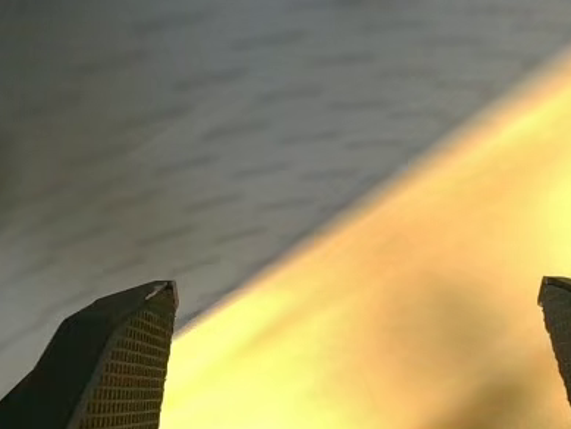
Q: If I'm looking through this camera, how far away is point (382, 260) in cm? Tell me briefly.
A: 25.1 centimeters from the camera.
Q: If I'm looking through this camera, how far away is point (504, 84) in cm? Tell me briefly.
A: 26.9 centimeters from the camera.
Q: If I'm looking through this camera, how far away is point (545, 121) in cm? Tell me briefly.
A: 25.6 centimeters from the camera.
